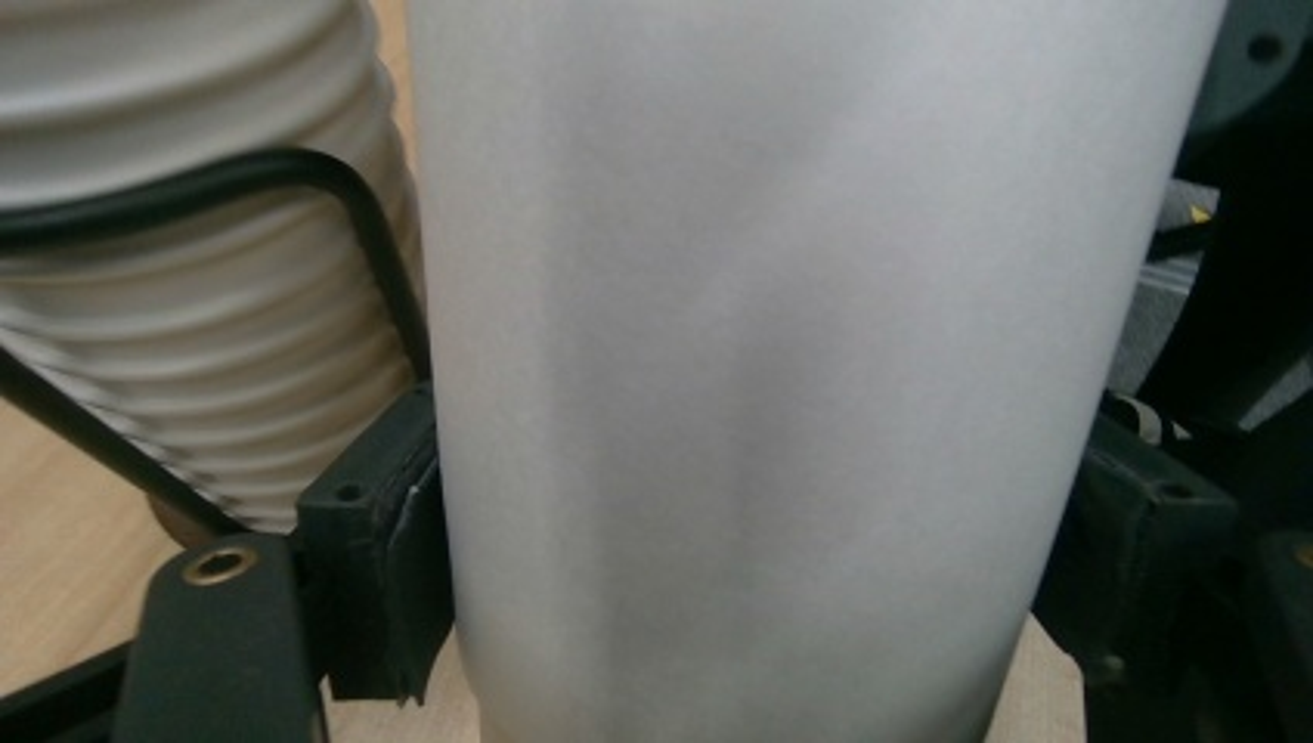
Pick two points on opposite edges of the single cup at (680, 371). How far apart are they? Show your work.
Real span ≈ 6.1 cm
Endpoints: (435, 371), (1107, 371)
Span in the image = 1107 − 435 = 672 px
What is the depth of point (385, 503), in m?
0.069
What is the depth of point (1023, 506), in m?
0.060
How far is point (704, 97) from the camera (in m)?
0.043
